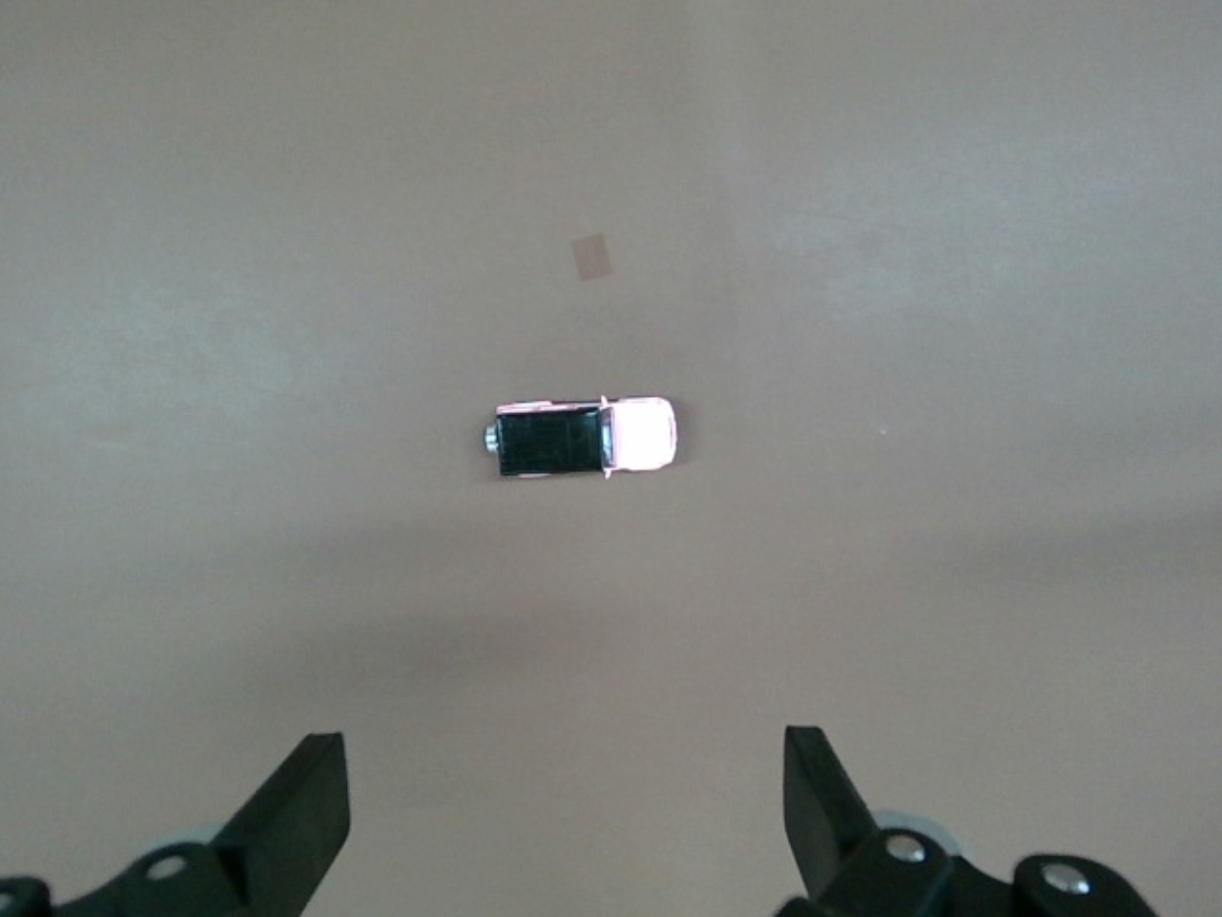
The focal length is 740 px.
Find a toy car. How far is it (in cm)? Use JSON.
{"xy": [625, 434], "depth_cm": 52.2}
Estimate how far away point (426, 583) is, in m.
0.566
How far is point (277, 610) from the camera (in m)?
0.572
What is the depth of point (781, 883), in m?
0.587
